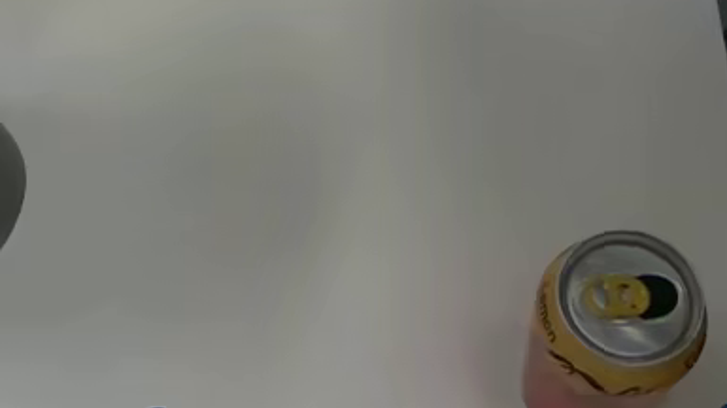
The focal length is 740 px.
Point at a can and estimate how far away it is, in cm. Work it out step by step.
Location: (605, 333)
Opposite edges: (541, 280), (666, 389)
Span in the image = sqrt((666 - 541)^2 + (389 - 280)^2) = 166 px
True span ≈ 6.1 cm
Depth = focal length * true span / span in the image = 740 * 6.1 / 166 = 27.2 cm
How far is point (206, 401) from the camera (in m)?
0.39
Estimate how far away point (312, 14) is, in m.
0.52
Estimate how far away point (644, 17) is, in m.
0.51
